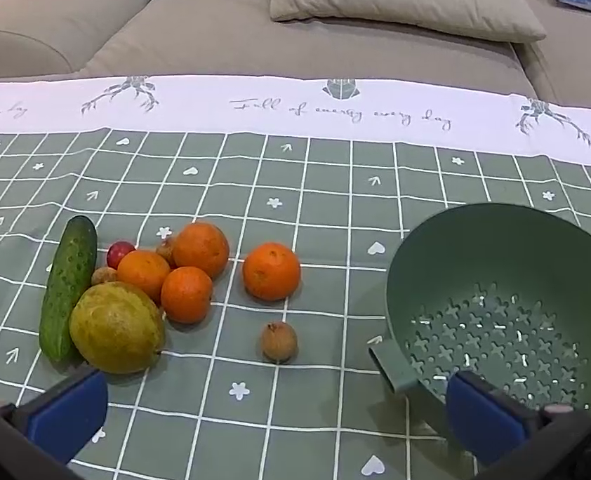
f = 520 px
<question>Who is nearer to the camera, pixel (502,358) or pixel (584,11)?</question>
<answer>Pixel (502,358)</answer>
<question>Who is nearer to the camera, pixel (477,82) or pixel (243,456)?</question>
<answer>Pixel (243,456)</answer>
<question>Who is nearer to the camera, pixel (18,79) or pixel (76,230)?</question>
<answer>Pixel (76,230)</answer>
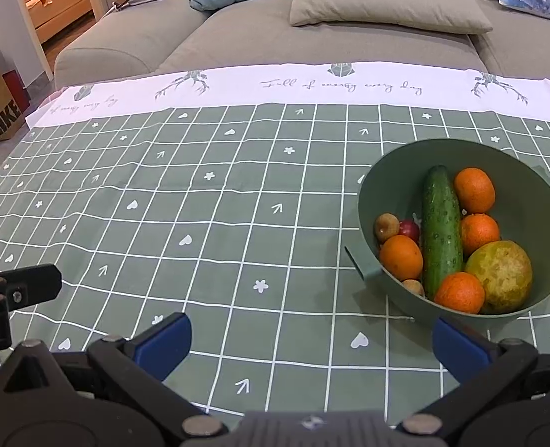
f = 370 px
<question>Who is nearer to the camera, pixel (115,318) or pixel (454,136)?</question>
<answer>Pixel (115,318)</answer>
<question>Who is nearer to the camera, pixel (391,59) or pixel (220,23)?</question>
<answer>Pixel (391,59)</answer>
<question>Who is nearer to the camera, pixel (283,2) or pixel (85,220)?</question>
<answer>Pixel (85,220)</answer>
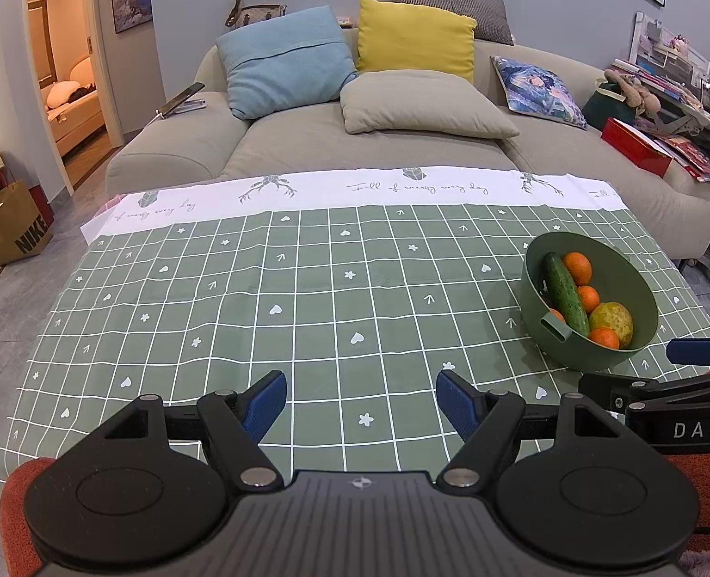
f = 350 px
<question>Who is nearer to the camera, pixel (458,390) or pixel (553,138)?</question>
<answer>Pixel (458,390)</answer>
<question>Who is nearer to the camera, pixel (91,182) or pixel (287,26)?</question>
<answer>Pixel (287,26)</answer>
<question>Who is nearer to the camera, pixel (154,111) or pixel (363,316)?</question>
<answer>Pixel (363,316)</answer>
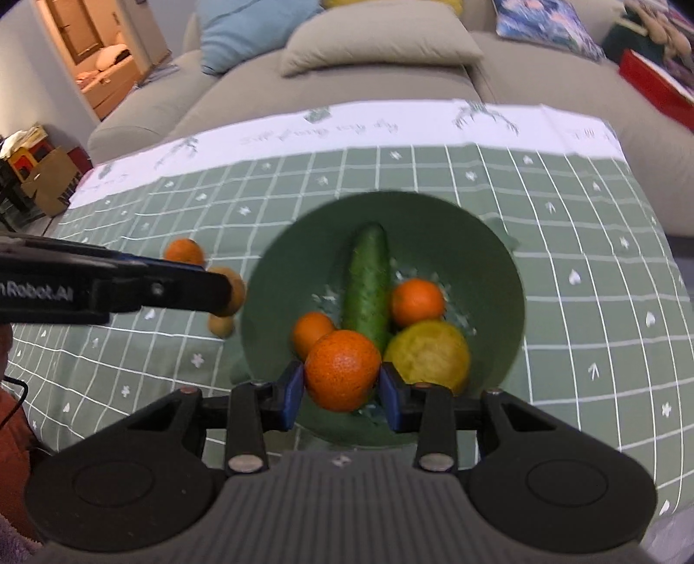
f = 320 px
<question>Who is nearer to the camera, pixel (378,340) or pixel (210,115)?</question>
<answer>Pixel (378,340)</answer>
<question>Who is nearer to the camera, pixel (108,172) or pixel (258,152)?</question>
<answer>Pixel (258,152)</answer>
<question>Who is nearer to the camera, pixel (508,195) or pixel (263,73)?</question>
<answer>Pixel (508,195)</answer>
